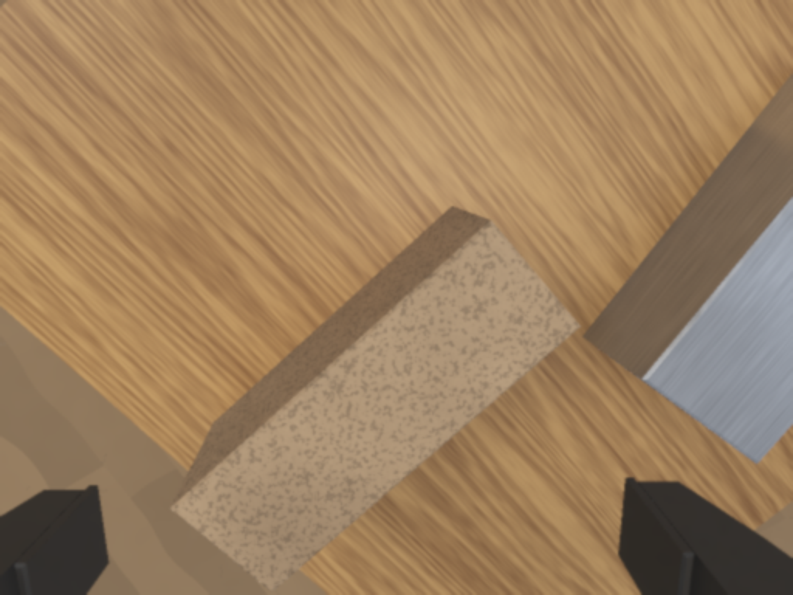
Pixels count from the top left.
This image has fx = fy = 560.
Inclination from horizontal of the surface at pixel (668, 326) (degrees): 90
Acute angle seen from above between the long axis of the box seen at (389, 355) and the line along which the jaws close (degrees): 41
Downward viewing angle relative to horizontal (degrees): 76
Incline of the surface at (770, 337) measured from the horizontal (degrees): 0
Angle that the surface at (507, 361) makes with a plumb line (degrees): 90
